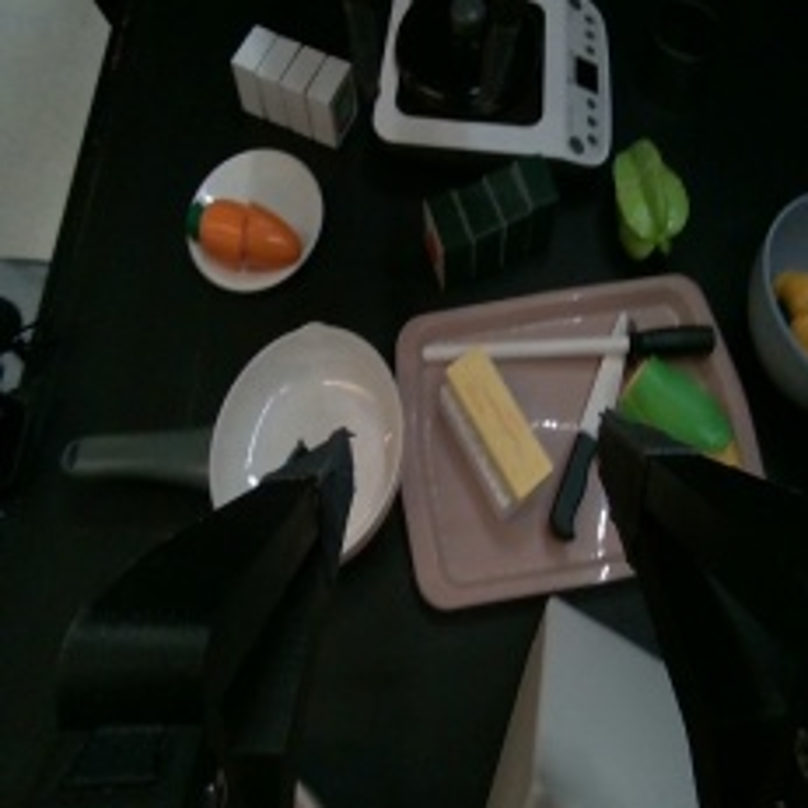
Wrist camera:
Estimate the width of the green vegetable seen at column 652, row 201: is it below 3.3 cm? no
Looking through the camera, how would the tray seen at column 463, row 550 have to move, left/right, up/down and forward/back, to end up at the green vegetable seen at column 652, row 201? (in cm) 13.7 right / 17.4 up / 6.2 forward
